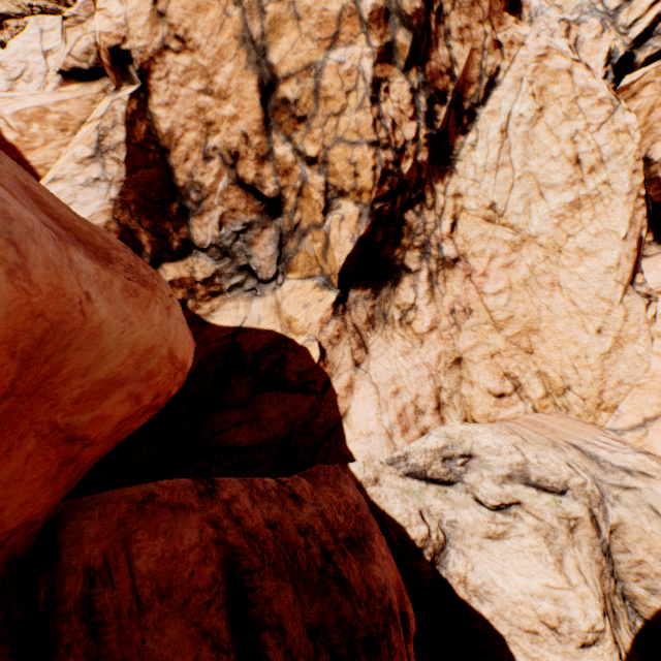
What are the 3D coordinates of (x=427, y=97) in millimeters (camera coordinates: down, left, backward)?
(-9546, -3958, -13547)

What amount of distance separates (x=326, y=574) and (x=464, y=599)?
5.66 metres

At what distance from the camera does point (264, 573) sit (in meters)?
5.52

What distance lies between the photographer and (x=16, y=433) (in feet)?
11.5

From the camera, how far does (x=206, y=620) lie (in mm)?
4621

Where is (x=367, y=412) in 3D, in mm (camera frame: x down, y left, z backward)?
(2915, -1302, -11734)

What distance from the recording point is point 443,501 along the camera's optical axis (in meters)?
9.79

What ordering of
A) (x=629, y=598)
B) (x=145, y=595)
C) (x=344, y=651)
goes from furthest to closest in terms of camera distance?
1. (x=629, y=598)
2. (x=344, y=651)
3. (x=145, y=595)

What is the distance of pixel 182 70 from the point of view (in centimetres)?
1381

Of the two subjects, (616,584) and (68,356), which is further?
(616,584)

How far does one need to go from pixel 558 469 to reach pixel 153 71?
20631 mm

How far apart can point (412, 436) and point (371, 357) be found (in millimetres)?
3428

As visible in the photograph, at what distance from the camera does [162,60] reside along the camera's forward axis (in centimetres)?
1378

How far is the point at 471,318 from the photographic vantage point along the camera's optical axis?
14.1 meters

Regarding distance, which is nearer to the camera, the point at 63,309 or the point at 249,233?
the point at 63,309

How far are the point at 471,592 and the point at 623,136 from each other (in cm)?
1985

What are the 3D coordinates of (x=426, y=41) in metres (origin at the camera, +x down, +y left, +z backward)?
(-11.55, -3.82, -13.22)

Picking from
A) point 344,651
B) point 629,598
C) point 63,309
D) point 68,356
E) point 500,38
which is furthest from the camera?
point 500,38

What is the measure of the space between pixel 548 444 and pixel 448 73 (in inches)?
583

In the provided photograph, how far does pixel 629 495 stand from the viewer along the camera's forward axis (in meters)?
8.85

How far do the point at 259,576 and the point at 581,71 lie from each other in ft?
75.2

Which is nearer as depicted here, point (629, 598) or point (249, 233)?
point (629, 598)

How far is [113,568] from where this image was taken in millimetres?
4988
